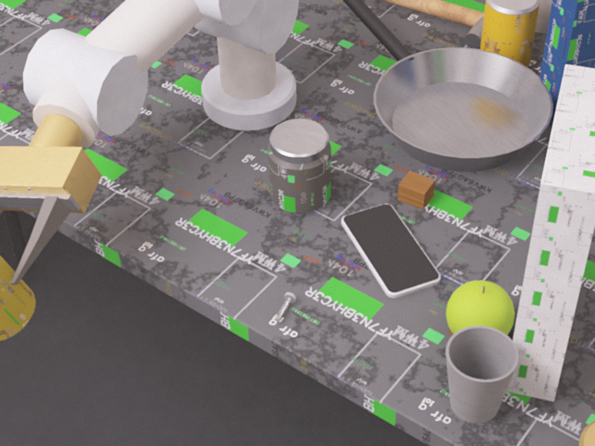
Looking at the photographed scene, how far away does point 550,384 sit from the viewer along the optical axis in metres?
1.210

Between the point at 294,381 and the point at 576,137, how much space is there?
44.58 inches

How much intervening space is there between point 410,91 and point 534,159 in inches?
8.29

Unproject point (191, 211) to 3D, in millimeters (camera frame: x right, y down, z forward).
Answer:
(-135, -15, 1451)

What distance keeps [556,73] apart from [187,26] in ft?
1.656

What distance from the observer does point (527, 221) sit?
1.428 meters

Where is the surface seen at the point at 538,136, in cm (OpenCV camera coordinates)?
(32.8, -11.8, 154.5)

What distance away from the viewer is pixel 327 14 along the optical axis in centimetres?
176.3

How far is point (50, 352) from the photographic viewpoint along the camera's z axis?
216.4cm

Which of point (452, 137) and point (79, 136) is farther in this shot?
point (452, 137)

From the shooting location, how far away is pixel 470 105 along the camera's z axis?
1.590 metres

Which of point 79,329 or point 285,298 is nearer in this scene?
point 285,298

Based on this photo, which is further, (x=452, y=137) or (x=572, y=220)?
(x=452, y=137)

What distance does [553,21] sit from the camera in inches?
58.74

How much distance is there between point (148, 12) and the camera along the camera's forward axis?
1.334 m

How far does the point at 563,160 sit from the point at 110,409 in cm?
124.1

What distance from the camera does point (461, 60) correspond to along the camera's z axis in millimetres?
1620
